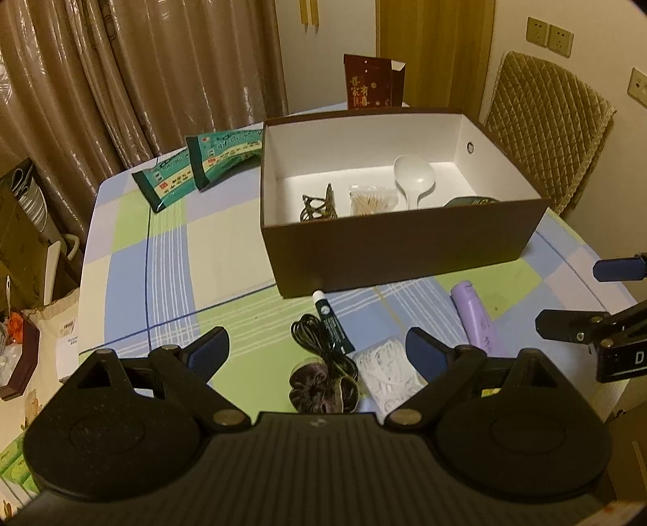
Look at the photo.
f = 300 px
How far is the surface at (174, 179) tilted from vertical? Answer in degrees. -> 76°
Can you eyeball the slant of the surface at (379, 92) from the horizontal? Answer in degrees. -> 88°
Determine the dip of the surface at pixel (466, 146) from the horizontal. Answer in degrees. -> 89°
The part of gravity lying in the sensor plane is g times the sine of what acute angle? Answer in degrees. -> 38°
